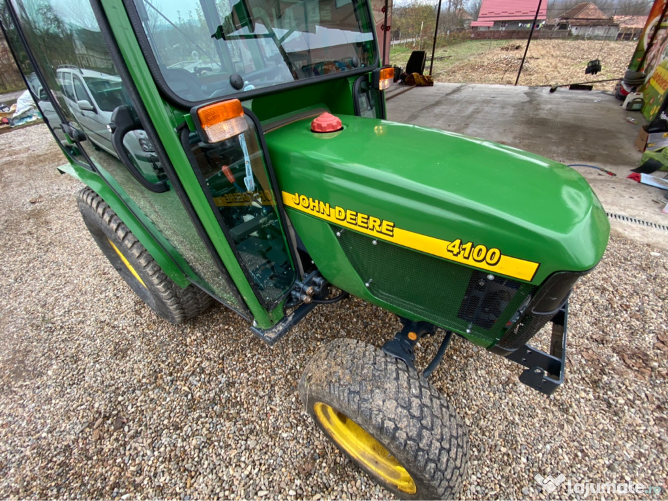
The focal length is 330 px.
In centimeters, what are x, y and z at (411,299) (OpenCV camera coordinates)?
(33, 21, 142)

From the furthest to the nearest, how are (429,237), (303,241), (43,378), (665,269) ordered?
1. (665,269)
2. (43,378)
3. (303,241)
4. (429,237)

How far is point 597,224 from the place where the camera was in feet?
3.35

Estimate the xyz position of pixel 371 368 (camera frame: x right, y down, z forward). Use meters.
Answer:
(0.15, 0.47, 1.31)

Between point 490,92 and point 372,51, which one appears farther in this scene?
point 490,92

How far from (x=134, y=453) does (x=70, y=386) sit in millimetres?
703

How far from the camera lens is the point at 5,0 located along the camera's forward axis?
161cm

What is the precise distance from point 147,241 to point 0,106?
11.5 m

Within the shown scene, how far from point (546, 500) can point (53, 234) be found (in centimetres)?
472

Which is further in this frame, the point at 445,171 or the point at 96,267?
the point at 96,267

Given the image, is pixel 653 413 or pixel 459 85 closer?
pixel 653 413

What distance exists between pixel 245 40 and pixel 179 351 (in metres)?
1.86

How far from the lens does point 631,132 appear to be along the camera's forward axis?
539 centimetres

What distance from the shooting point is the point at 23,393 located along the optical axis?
1.98 m

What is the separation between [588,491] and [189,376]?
6.98ft

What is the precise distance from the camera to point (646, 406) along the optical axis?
1771 millimetres

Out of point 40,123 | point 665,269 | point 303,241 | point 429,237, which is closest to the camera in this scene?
point 429,237

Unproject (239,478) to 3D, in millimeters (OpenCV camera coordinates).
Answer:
(-454, 1091, 1569)

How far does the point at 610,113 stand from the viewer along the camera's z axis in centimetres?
639

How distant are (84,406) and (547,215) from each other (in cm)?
248

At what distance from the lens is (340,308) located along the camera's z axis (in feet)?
7.82

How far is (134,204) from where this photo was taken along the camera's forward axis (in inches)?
74.7

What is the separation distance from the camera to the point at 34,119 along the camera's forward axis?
8406 millimetres
